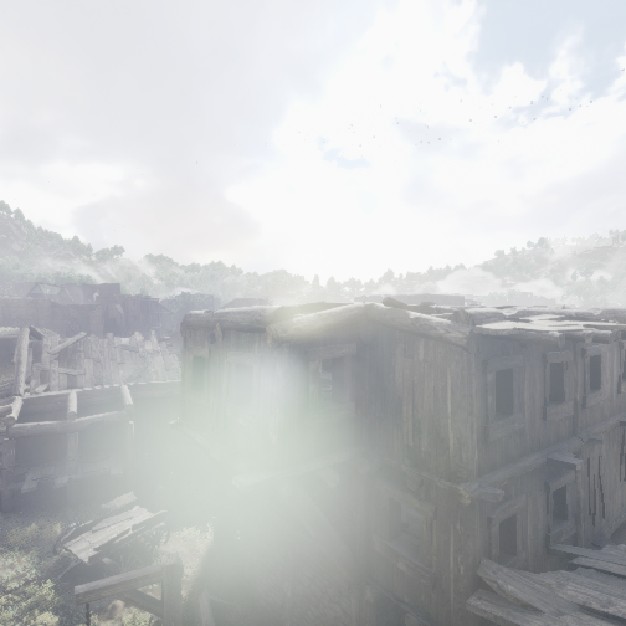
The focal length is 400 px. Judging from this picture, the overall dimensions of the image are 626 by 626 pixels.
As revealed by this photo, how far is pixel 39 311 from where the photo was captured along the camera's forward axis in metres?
42.6

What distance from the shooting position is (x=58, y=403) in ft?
57.0

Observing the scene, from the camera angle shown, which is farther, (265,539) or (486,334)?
(265,539)

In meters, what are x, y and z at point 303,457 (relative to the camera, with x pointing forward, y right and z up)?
(7.37, -0.19, -2.80)

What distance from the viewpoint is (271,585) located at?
10.6 m

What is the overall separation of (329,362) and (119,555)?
467 inches

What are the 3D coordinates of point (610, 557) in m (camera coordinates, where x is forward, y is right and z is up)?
(7.66, 5.63, -4.69)

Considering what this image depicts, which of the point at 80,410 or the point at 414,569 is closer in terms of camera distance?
the point at 414,569

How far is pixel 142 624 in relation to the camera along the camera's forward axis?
954cm

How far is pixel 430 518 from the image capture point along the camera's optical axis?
23.3ft

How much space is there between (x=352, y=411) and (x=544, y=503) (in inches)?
182

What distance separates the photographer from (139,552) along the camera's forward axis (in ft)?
41.6

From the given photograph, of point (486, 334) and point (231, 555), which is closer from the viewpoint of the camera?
point (486, 334)

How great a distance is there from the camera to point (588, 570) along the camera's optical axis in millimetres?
7145

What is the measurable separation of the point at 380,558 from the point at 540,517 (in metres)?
3.49

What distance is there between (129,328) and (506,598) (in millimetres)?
71073

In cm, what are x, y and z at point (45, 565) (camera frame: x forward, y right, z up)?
(1141, -852, -809)

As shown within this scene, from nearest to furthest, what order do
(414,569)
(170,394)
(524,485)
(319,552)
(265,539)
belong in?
1. (414,569)
2. (524,485)
3. (319,552)
4. (265,539)
5. (170,394)

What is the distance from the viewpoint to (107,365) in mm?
20207

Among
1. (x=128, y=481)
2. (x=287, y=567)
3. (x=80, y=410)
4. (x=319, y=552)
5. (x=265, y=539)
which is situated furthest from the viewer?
(x=80, y=410)

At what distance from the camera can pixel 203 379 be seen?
10.2m

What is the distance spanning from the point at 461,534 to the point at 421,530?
81cm

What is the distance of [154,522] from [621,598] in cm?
1283
